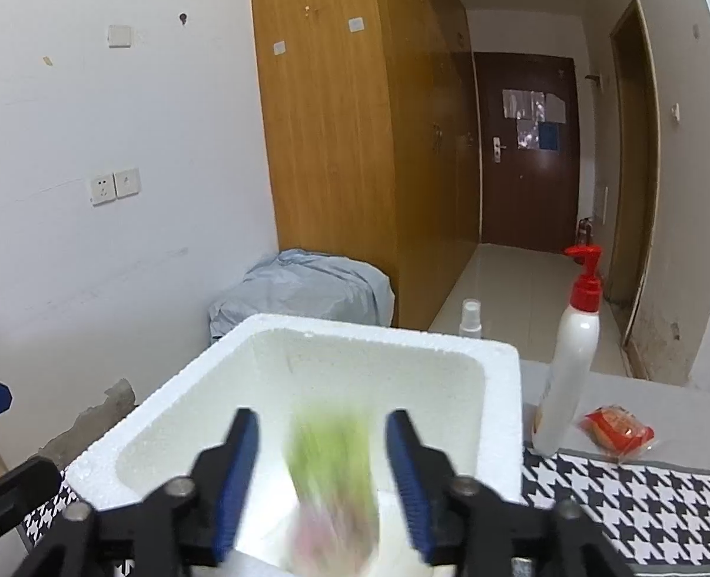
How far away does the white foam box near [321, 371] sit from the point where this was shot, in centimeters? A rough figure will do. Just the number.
23
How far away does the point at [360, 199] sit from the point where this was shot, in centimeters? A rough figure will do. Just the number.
141
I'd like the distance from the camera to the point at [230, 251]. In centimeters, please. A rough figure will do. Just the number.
139
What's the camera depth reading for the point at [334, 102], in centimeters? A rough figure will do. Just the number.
129
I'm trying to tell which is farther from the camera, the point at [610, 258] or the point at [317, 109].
point at [610, 258]
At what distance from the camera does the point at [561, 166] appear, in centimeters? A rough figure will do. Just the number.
301
